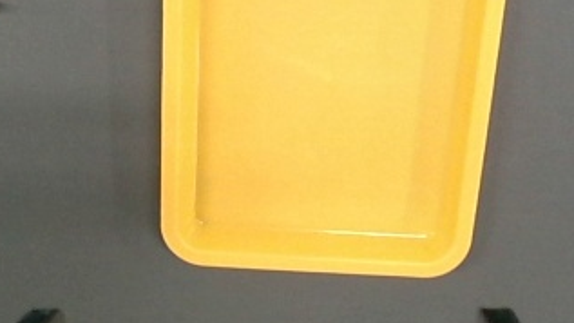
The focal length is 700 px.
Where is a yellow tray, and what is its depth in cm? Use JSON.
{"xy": [332, 2], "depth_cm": 57.1}
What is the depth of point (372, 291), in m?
0.64
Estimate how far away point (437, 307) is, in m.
0.65
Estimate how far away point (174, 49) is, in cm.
55.4
